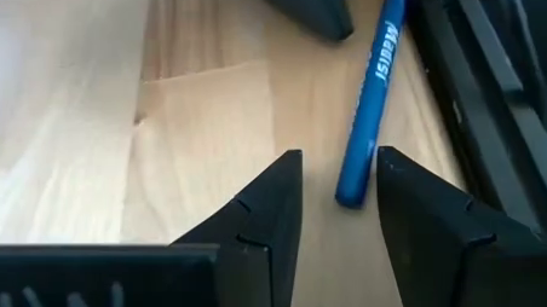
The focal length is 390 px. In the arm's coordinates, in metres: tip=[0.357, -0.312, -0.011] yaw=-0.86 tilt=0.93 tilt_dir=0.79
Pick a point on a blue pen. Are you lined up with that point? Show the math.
Blue pen: pixel (378, 85)
Going straight down, the gripper lands at: (337, 174)
Offset right in the image ~ 0.014 m
Offset up in the image ~ 0.024 m
Image right, in the arm's axes = (cos(yaw), sin(yaw)) = (cos(-0.86), sin(-0.86)) = (0.652, -0.758)
Image up, in the arm's axes = (-sin(yaw), cos(yaw)) = (0.758, 0.652)
Move = offset right * image right + offset up * image up = 0.014 * (0.652, -0.758) + 0.024 * (0.758, 0.652) = (0.027, 0.005) m
New position = tip + move = (0.357, -0.312) + (0.027, 0.005) = (0.384, -0.307) m
Distance to move = sqrt(0.027**2 + 0.005**2) = 0.027 m
Lined up (within 0.02 m)? 0.027 >= 0.02, so no
